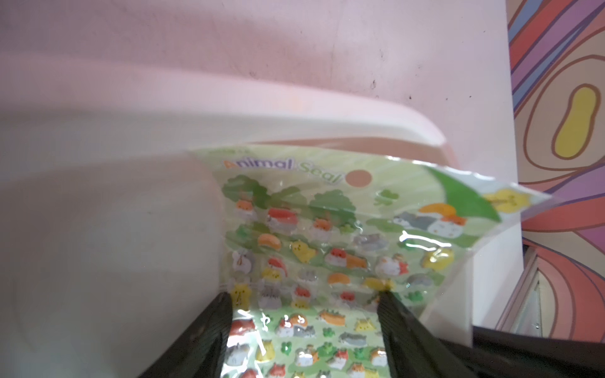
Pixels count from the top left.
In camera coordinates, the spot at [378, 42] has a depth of 13.7 cm.
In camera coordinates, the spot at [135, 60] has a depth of 7.4 cm.
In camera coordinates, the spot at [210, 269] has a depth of 9.2 cm.
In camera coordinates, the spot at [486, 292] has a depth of 26.8 cm.
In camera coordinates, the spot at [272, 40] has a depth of 9.9 cm.
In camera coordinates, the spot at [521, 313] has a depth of 34.9 cm.
